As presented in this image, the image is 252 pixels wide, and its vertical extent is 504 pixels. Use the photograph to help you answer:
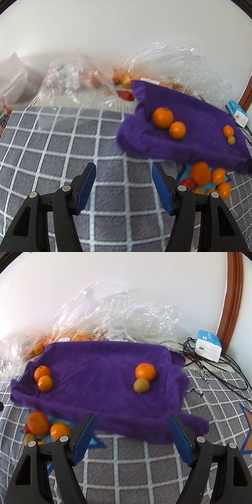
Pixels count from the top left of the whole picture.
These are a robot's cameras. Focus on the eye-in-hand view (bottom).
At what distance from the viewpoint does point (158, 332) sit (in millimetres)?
355

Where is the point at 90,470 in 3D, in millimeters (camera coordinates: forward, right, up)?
(119, -49, -122)

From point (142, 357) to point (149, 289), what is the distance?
26.5cm

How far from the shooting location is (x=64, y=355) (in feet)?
0.995

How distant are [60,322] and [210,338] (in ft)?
1.693

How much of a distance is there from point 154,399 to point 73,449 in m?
0.165

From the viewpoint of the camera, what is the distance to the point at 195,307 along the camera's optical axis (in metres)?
0.352

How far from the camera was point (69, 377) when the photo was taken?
0.245m

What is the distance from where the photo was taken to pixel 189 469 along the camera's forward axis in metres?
0.110

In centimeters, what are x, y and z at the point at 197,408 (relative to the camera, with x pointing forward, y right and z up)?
(18.1, 12.8, -5.4)

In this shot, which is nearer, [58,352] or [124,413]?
[124,413]

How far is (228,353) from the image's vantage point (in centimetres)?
38.5

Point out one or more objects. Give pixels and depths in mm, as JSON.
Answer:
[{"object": "yellowish fruit", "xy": [141, 385], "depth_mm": 204}, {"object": "white box", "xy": [208, 345], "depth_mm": 293}]

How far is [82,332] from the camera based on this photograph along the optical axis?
1.163ft

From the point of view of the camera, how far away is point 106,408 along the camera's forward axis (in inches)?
7.49

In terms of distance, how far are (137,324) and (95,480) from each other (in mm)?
389

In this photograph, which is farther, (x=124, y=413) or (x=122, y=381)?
(x=122, y=381)

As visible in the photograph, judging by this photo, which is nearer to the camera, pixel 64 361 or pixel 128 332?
pixel 64 361
